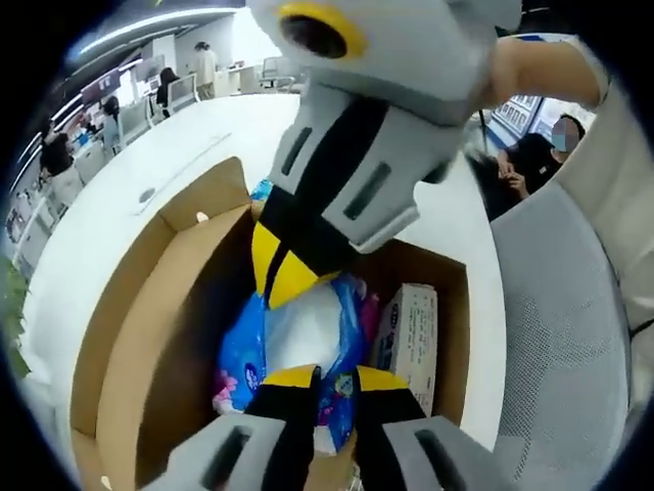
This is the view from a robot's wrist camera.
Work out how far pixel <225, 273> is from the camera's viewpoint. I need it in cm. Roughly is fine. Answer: approx. 12 centimetres
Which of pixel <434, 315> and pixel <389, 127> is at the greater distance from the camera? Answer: pixel <434, 315>
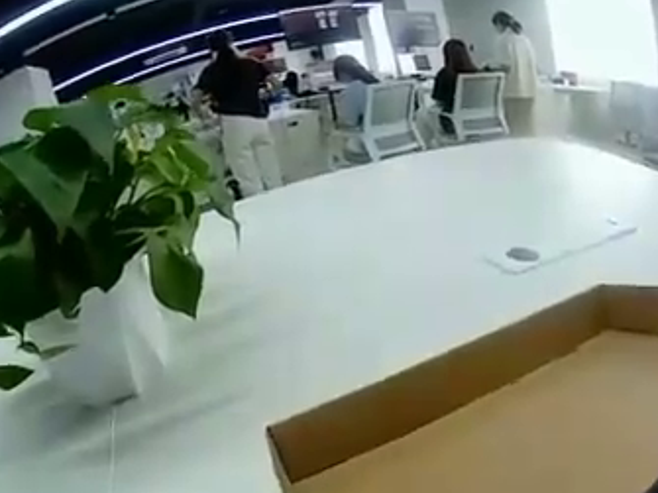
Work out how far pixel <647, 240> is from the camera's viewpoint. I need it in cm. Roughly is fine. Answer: approx. 48 centimetres
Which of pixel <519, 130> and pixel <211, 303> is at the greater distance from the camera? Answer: pixel <519, 130>
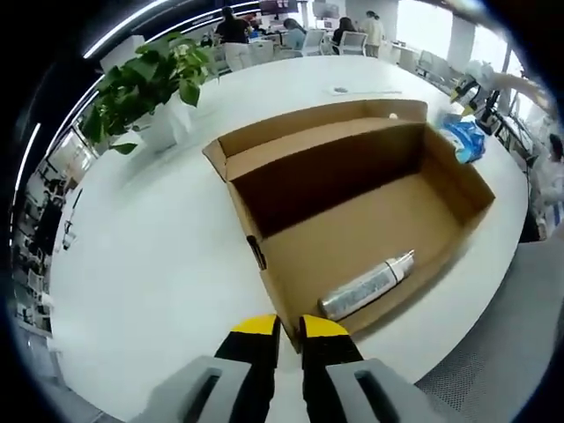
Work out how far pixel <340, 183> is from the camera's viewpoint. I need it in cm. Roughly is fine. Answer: approx. 22 centimetres
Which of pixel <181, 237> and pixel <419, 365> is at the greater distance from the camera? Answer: pixel <181, 237>
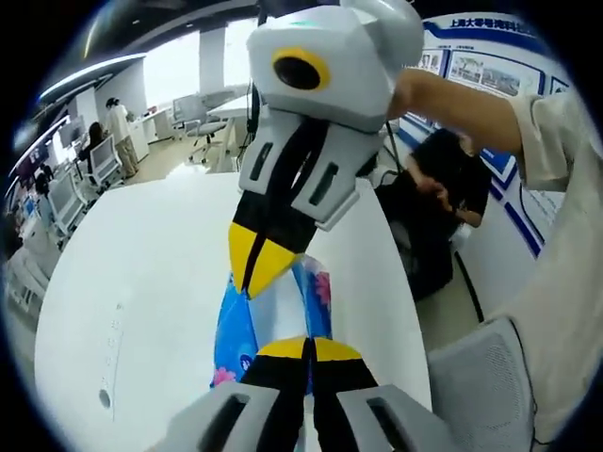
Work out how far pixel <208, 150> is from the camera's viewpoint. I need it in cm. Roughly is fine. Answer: approx. 235 centimetres
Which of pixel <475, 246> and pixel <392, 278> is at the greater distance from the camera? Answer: pixel <475, 246>
